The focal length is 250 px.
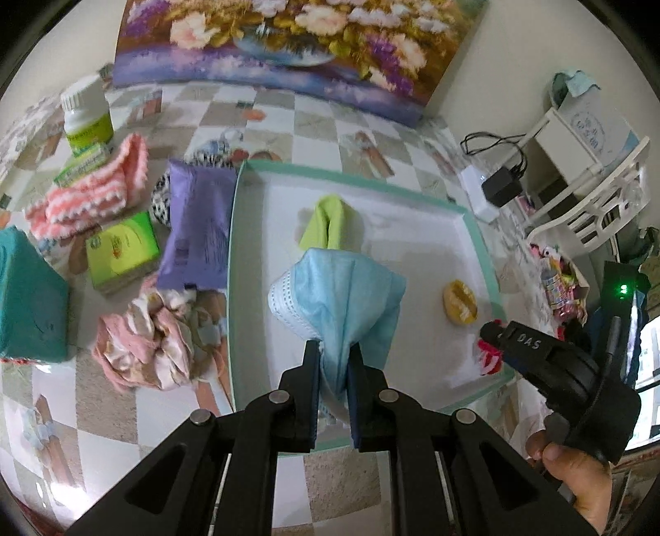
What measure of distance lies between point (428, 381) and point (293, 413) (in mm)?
184

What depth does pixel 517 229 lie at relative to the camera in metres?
0.44

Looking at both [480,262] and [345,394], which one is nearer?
[345,394]

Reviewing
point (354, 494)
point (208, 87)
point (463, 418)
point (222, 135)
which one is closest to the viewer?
point (463, 418)

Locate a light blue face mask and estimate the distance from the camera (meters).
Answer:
(342, 297), 0.108 meters

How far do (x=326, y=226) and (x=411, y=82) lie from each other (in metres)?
0.39

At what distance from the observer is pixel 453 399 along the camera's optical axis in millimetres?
217

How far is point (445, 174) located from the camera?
381 mm

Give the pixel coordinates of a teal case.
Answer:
[29,300]

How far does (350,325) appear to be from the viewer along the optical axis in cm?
10.6

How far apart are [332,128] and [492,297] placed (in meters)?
0.32

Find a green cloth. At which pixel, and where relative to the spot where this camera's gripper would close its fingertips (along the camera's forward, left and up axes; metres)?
[330,222], offset (0.048, -0.001, 0.078)

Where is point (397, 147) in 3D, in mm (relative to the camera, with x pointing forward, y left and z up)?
(353, -109, 217)

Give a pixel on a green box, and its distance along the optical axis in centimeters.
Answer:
[122,251], 14.1 centimeters

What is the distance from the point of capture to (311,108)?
12.72 inches

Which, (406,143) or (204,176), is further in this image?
(406,143)

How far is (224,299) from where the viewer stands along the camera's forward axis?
0.18 m

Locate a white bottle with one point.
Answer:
(86, 115)

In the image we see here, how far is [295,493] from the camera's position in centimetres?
13.8

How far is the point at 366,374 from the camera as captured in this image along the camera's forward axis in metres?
0.09

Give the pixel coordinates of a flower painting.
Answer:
[288, 37]

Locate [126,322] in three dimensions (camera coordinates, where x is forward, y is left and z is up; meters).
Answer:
(0.124, 0.130, -0.025)

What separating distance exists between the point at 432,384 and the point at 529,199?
2.589ft
